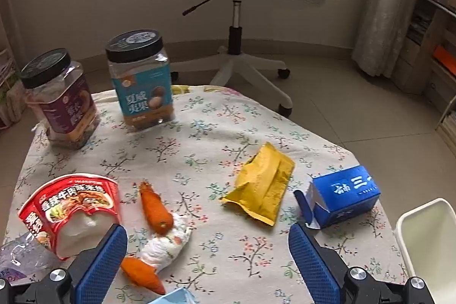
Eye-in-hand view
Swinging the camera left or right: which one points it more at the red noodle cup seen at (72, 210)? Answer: left
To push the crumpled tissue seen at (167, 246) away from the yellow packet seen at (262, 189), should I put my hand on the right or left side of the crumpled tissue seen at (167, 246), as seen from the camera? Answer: right
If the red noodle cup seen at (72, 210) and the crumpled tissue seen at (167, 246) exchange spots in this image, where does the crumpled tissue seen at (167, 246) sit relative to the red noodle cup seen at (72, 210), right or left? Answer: left
